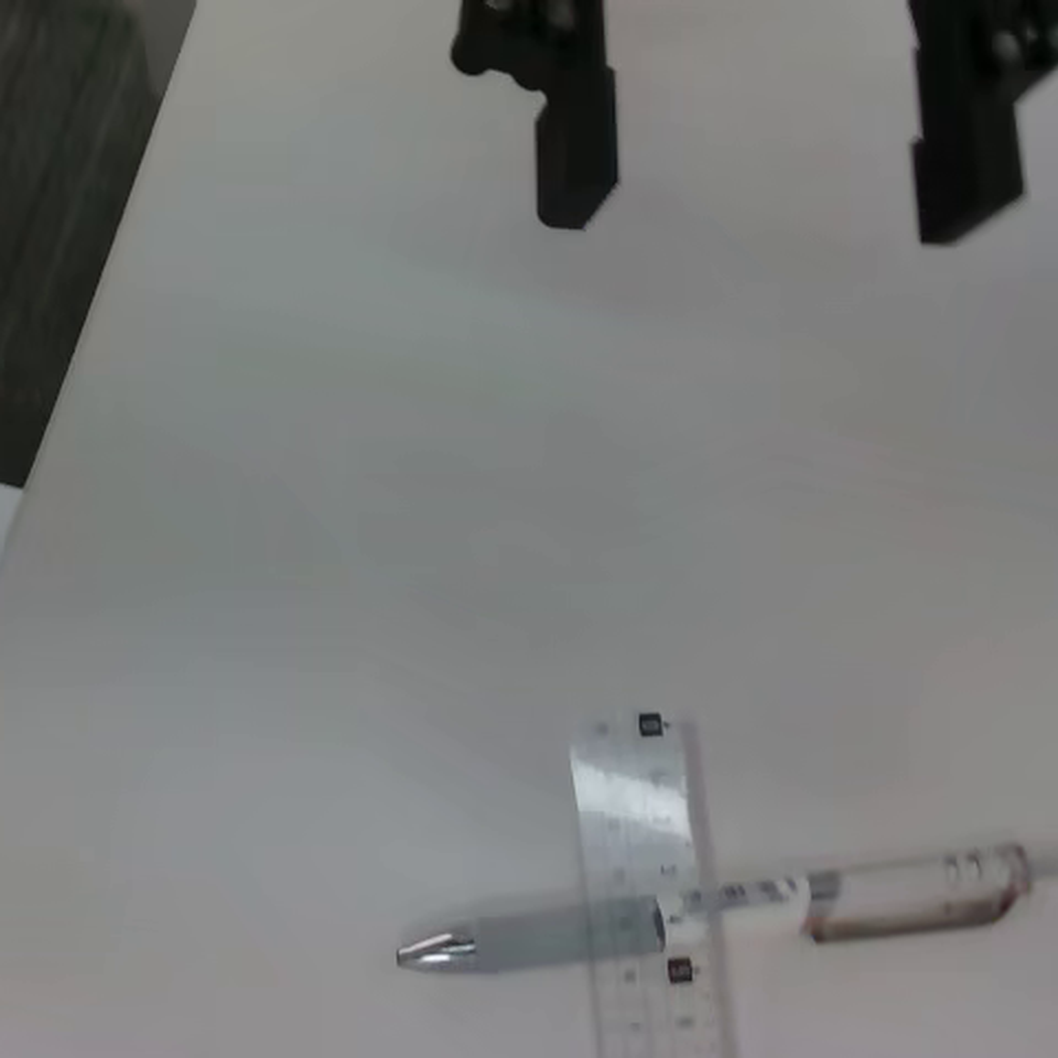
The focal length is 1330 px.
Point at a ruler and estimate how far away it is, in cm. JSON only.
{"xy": [657, 1003], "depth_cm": 27.4}
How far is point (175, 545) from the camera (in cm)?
31.6
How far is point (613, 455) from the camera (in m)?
0.330
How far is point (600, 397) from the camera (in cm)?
33.5
